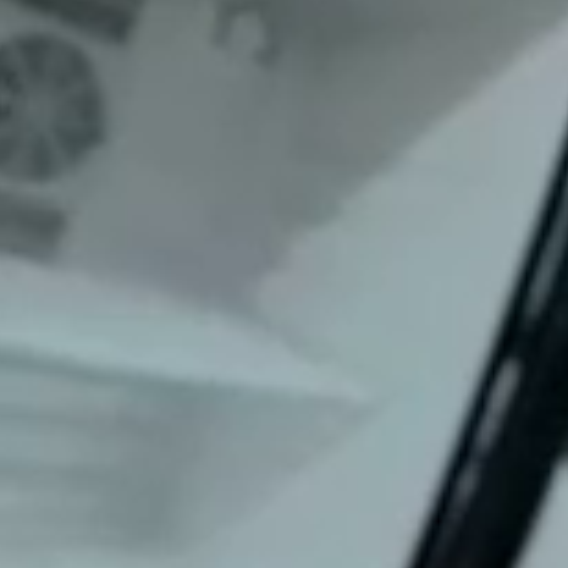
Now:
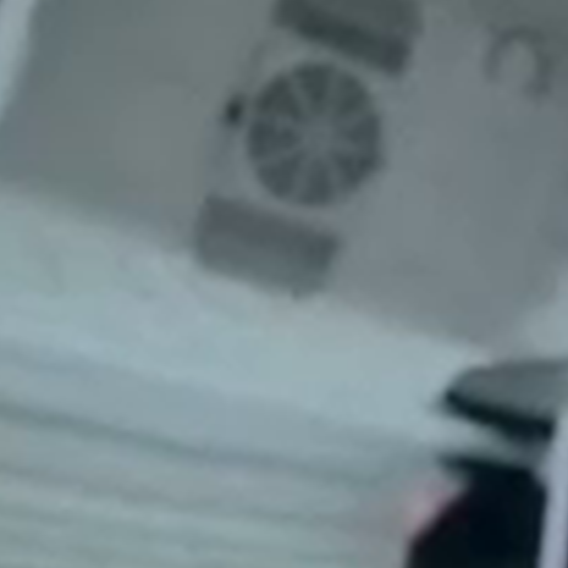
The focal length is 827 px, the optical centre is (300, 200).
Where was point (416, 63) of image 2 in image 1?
[140, 33]
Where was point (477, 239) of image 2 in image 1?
[206, 209]
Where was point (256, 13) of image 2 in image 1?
out of view
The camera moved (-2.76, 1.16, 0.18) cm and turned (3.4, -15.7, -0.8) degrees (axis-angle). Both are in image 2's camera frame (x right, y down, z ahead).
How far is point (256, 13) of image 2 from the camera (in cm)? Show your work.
Match in image 1: out of view, so can't triangulate
Depth ≈ 44.5 cm
